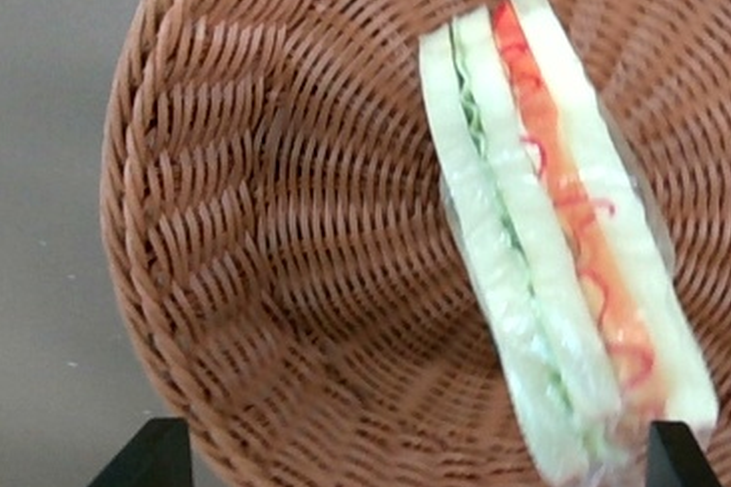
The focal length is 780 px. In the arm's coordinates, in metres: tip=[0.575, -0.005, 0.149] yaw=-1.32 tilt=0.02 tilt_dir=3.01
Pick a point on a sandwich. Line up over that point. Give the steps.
Sandwich: at (564, 244)
Going straight down, the gripper lands at: (451, 257)
Error right in the image ≈ 0.035 m
Error up in the image ≈ 0.027 m
Image right, in the arm's axes = (cos(yaw), sin(yaw)) = (cos(-1.32), sin(-1.32)) = (0.248, -0.969)
Image up, in the arm's axes = (-sin(yaw), cos(yaw)) = (0.969, 0.248)
Move = error right × image right + error up × image up = 0.035 × (0.248, -0.969) + 0.027 × (0.969, 0.248) = (0.035, -0.027) m
Target = tip + move = (0.575, -0.005) + (0.035, -0.027) = (0.610, -0.032) m
Length of the move = √(0.035² + (-0.027)²) = 0.044 m
Lined up already (within 0.02 m)? 0.044 ≥ 0.02, so no
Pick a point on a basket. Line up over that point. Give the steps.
Basket: at (276, 34)
Going straight down, the gripper lands at: (451, 257)
Error right in the image ≈ -0.061 m
Error up in the image ≈ 0.084 m
Image right, in the arm's axes = (cos(yaw), sin(yaw)) = (cos(-1.32), sin(-1.32)) = (0.248, -0.969)
Image up, in the arm's axes = (-sin(yaw), cos(yaw)) = (0.969, 0.248)
Move = error right × image right + error up × image up = -0.061 × (0.248, -0.969) + 0.084 × (0.969, 0.248) = (0.066, 0.080) m
Target = tip + move = (0.575, -0.005) + (0.066, 0.080) = (0.641, 0.075) m
Length of the move = √(0.066² + 0.080²) = 0.104 m
Lined up already (within 0.02 m)? 0.104 ≥ 0.02, so no
